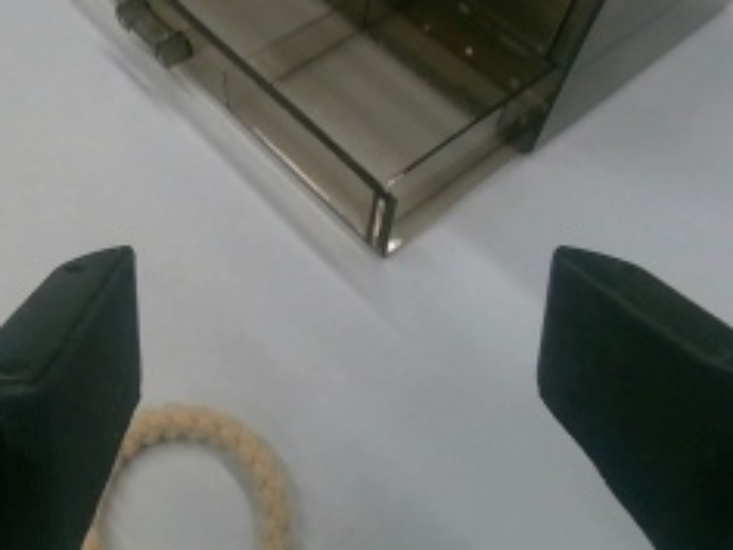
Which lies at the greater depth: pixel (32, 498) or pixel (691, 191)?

The more distant is pixel (691, 191).

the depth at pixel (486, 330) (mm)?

201 millimeters, roughly.

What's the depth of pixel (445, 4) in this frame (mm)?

It's about 223 millimeters away.

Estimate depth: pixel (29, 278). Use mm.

Somewhere near 188 millimeters.

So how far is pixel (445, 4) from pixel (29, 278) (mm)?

Roughly 158 millimeters.

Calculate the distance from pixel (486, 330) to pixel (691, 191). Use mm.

Around 94 millimeters, point to point.

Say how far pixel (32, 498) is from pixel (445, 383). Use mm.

Best guess: 137 millimeters.

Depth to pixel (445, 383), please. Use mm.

190 millimeters.

